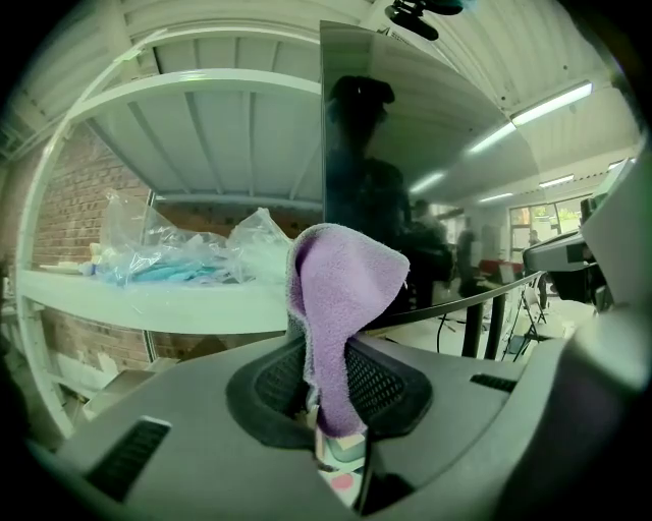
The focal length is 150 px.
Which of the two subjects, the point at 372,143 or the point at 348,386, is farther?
the point at 372,143

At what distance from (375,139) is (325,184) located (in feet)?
0.335

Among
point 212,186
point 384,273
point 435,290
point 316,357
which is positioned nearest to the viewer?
point 316,357

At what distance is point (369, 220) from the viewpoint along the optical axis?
16.6 cm

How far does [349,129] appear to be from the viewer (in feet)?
0.524

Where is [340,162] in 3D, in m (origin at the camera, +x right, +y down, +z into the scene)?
(0.017, -0.109, 0.157)

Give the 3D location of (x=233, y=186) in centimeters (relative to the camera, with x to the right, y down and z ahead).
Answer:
(-43.8, -34.3, 63.2)

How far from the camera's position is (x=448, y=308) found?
187mm

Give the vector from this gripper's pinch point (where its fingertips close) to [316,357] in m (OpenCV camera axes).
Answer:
(-0.014, 0.011, -0.021)

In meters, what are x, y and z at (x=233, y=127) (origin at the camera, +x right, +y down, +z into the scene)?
(-0.261, -0.373, 0.318)

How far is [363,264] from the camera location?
0.387 feet

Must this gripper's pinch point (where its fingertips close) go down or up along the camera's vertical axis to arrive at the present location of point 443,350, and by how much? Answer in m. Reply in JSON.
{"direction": "down", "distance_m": 0.504}

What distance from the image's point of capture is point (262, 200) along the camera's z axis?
0.754m

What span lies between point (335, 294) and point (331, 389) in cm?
6.9

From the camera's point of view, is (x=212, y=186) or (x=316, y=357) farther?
(x=212, y=186)

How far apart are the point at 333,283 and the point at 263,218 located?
0.893 ft

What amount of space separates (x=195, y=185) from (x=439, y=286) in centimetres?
92.7

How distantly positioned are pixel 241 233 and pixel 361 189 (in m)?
0.299

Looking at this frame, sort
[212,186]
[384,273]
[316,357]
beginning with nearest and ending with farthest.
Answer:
1. [316,357]
2. [384,273]
3. [212,186]

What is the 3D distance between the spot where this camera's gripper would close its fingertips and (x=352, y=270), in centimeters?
4.6

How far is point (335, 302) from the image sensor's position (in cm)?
9.9

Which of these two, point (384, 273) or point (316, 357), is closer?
point (316, 357)

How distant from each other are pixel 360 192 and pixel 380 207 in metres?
0.029

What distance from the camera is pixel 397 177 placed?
17.4 cm

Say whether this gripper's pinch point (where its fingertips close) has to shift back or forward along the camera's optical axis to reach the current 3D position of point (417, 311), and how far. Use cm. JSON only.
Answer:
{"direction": "forward", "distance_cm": 6.5}

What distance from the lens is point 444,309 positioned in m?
0.186

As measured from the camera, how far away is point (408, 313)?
17.1cm
